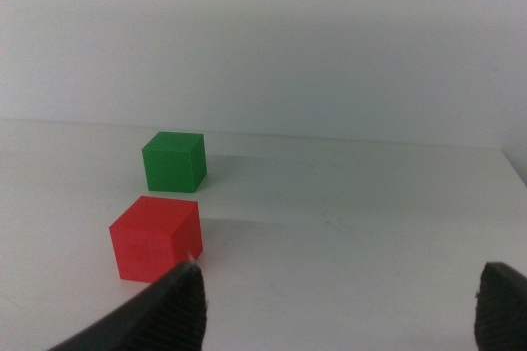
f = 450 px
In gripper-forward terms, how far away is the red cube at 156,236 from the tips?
Looks like 0.204m.
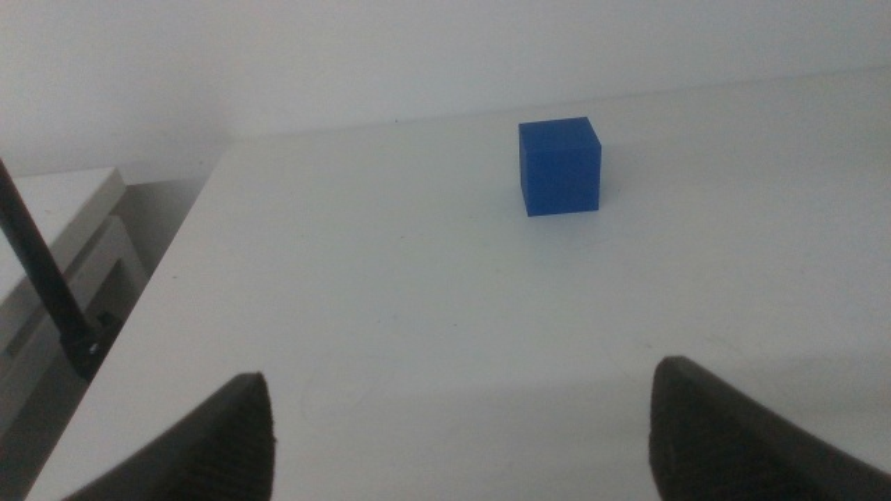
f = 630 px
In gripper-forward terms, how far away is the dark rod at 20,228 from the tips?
Looks like 0.320m.
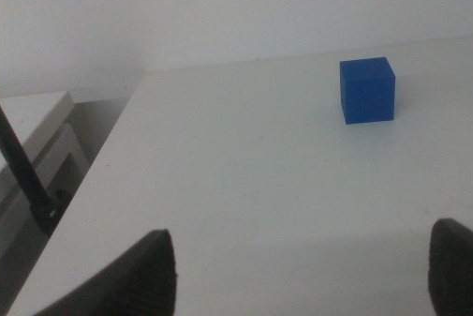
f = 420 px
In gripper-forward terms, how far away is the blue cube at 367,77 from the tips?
Looks like 0.315m.
